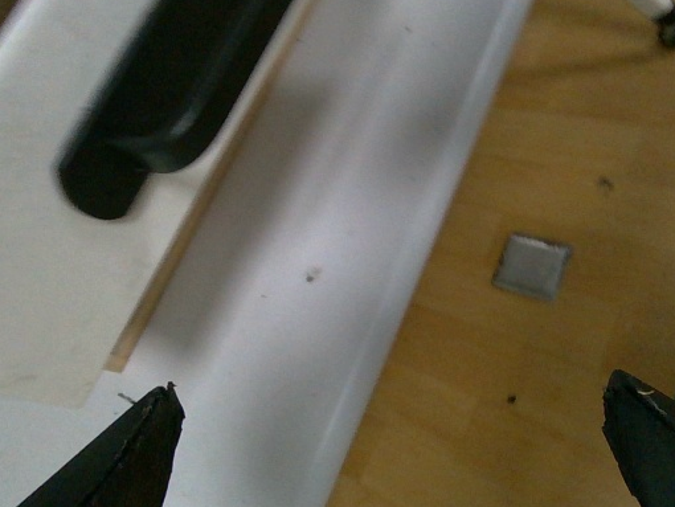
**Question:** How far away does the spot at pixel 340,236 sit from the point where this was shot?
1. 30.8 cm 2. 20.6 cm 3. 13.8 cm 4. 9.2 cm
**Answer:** 1. 30.8 cm

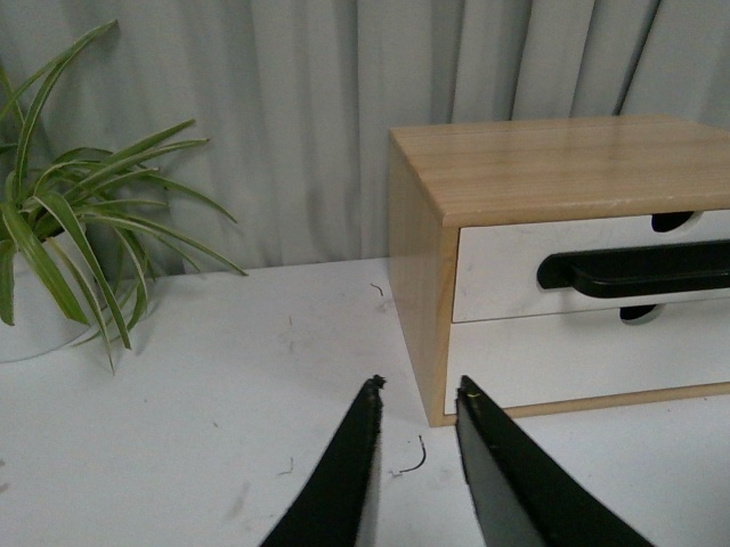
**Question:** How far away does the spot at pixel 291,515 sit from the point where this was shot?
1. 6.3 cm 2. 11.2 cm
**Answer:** 1. 6.3 cm

